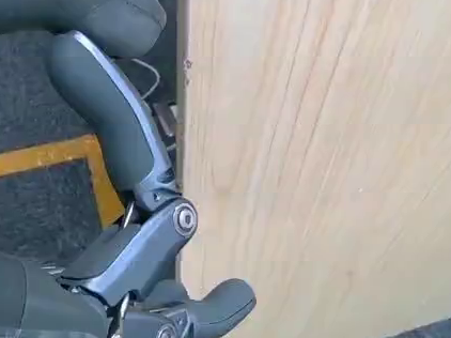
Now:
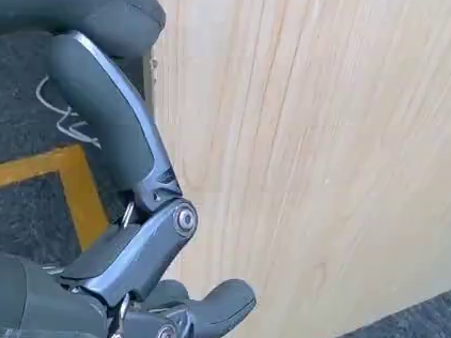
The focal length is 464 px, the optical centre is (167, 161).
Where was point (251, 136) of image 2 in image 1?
[285, 140]
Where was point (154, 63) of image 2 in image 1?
[188, 63]
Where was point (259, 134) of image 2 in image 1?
[293, 138]
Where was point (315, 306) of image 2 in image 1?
[338, 314]
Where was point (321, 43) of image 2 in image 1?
[366, 48]
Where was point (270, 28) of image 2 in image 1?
[314, 30]
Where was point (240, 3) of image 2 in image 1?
[285, 3]
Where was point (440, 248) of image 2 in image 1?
out of view
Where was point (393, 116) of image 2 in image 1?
[437, 127]
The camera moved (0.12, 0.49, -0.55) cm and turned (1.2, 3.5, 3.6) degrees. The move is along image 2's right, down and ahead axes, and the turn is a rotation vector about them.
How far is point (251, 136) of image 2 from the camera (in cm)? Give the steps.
Same point in image 1: (285, 140)
Lens distortion: small
Without the rotation = (285, 140) rotated by (-1.2, -3.5, -3.6) degrees = (254, 144)
Parallax in y = 144 − 136 = 8 px, too small to triangulate
Estimated depth ≈ 30.0 cm
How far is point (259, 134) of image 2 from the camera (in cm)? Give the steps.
Same point in image 1: (293, 138)
Lens distortion: small
Without the rotation = (293, 138) rotated by (-1.2, -3.5, -3.6) degrees = (262, 141)
Parallax in y = 141 − 134 = 7 px, too small to triangulate
Estimated depth ≈ 30.1 cm
